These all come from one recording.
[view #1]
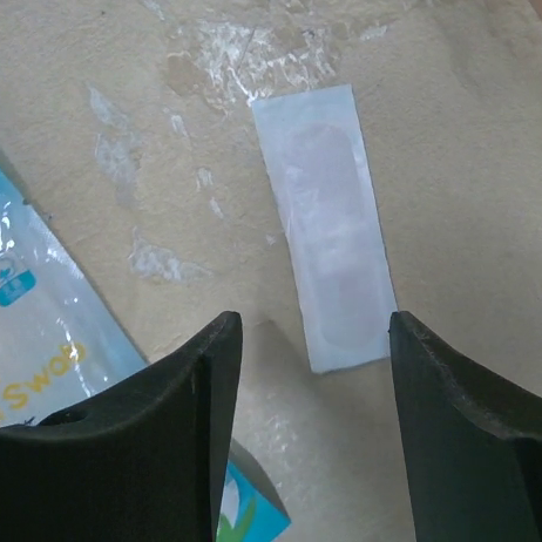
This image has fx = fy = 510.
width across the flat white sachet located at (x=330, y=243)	0.03m
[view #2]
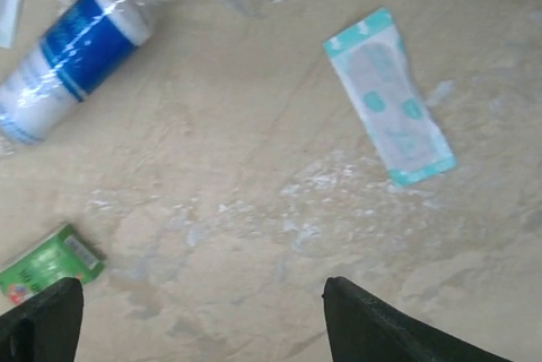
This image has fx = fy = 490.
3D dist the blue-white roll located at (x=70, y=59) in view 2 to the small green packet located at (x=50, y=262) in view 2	0.12m
